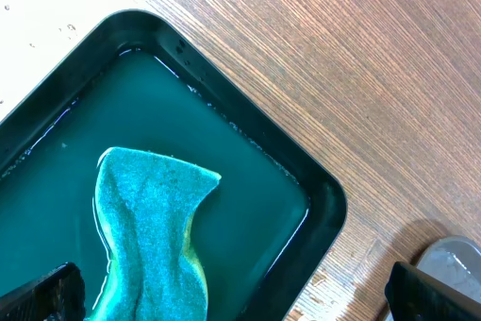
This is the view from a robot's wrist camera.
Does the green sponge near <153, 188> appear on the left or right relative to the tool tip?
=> left
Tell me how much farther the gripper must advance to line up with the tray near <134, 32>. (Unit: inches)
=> 5.1 inches forward.
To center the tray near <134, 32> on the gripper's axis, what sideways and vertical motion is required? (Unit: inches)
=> Move the gripper 2.4 inches left and 2.6 inches up.
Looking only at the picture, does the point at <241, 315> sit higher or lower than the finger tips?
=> The point at <241, 315> is lower in the picture.
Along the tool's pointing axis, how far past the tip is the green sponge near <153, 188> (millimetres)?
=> 79 millimetres forward.
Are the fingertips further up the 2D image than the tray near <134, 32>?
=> No.
